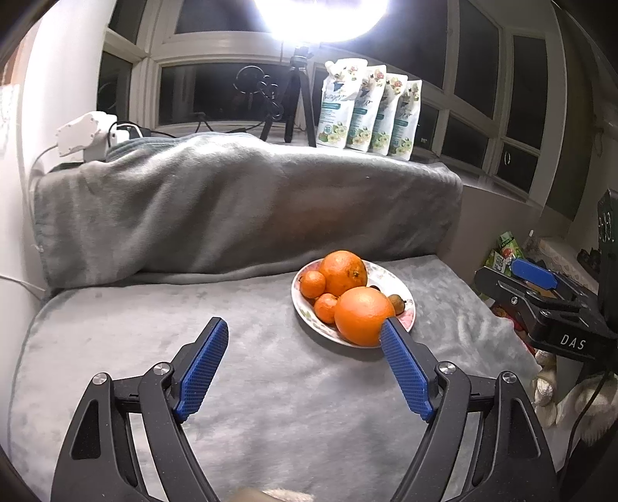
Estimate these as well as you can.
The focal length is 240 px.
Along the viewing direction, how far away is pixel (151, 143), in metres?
0.243 metres
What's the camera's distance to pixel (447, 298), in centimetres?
37.4 centimetres
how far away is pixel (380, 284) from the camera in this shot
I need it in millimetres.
367 millimetres
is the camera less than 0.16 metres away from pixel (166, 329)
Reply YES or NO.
NO
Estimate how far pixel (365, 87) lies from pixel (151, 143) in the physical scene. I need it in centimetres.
48.8 centimetres
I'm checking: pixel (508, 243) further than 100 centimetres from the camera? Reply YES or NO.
NO
